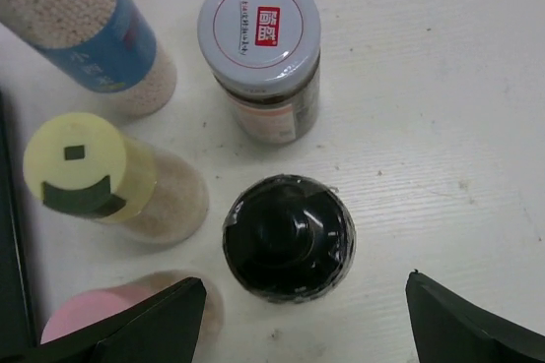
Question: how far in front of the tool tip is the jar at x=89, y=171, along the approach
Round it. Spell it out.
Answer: Two inches.

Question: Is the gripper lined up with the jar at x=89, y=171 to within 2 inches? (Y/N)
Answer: N.

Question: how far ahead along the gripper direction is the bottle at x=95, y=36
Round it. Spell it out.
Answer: Five inches.

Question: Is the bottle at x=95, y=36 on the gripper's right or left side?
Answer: Left.

